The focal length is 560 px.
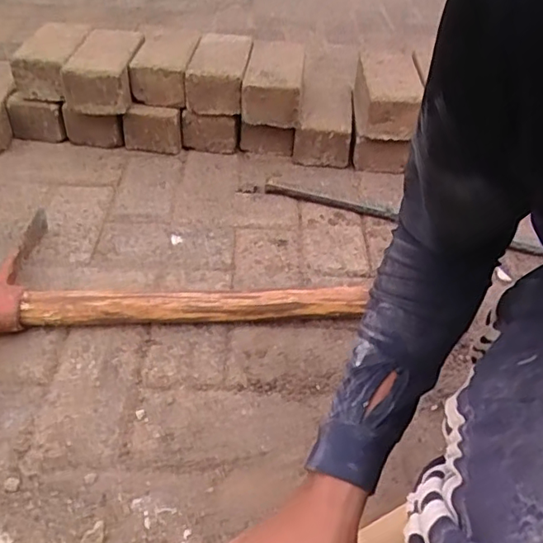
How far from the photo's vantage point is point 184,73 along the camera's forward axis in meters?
1.001

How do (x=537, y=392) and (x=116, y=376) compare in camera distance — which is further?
(x=116, y=376)

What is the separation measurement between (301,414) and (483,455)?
1.526ft

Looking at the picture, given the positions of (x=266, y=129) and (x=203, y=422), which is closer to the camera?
(x=203, y=422)

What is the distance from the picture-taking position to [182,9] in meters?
1.800

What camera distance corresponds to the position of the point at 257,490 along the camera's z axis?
23.52 inches

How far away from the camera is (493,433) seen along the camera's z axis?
0.226 m

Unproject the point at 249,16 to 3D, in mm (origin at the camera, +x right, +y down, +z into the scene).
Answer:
(-69, -810, 1783)

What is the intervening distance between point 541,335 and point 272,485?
38.5cm

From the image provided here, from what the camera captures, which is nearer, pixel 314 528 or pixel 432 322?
pixel 314 528

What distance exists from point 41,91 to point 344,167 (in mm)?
588

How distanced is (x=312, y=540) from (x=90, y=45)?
96.0 centimetres

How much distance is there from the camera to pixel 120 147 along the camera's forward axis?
1.117m

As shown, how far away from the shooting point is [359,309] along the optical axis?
76.9cm

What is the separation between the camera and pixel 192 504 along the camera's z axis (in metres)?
0.583

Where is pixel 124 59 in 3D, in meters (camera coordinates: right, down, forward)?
(-0.274, -0.393, 1.044)

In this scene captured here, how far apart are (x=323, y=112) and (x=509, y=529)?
96.0 cm

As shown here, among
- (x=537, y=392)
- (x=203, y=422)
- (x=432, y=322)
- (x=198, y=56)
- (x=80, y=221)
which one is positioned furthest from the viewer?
(x=198, y=56)

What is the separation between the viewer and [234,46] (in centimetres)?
107.7

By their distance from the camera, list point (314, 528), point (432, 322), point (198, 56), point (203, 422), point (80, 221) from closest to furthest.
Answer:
point (314, 528) < point (432, 322) < point (203, 422) < point (80, 221) < point (198, 56)

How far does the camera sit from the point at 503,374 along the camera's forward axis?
0.272m

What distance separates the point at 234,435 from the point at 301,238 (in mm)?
381

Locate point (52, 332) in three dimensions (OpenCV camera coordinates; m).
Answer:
(-0.288, 0.080, 0.739)
